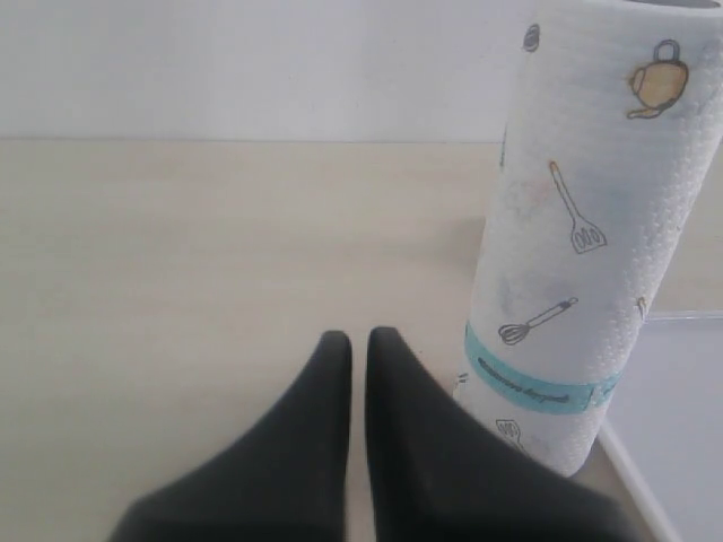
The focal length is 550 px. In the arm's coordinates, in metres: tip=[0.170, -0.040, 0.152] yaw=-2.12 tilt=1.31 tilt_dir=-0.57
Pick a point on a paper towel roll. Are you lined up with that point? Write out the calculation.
Paper towel roll: at (588, 227)
Going straight down, the gripper lands: below the picture
Error right in the picture: about 0.087 m
Error up in the picture: about 0.100 m
Picture right, in the arm's axes = (cos(yaw), sin(yaw)) = (cos(-2.12), sin(-2.12)) = (-0.522, -0.853)
Picture up, in the arm's axes = (-sin(yaw), cos(yaw)) = (0.853, -0.522)
Move = error right * picture right + error up * picture up = 0.087 * (-0.522, -0.853) + 0.100 * (0.853, -0.522) = (0.040, -0.126) m
Target = tip + move = (0.170, -0.040) + (0.040, -0.126) = (0.210, -0.166) m
Distance to move = sqrt(0.040^2 + (-0.126)^2) = 0.132 m
Lined up (within 0.02 m)? 0.132 >= 0.02, so no
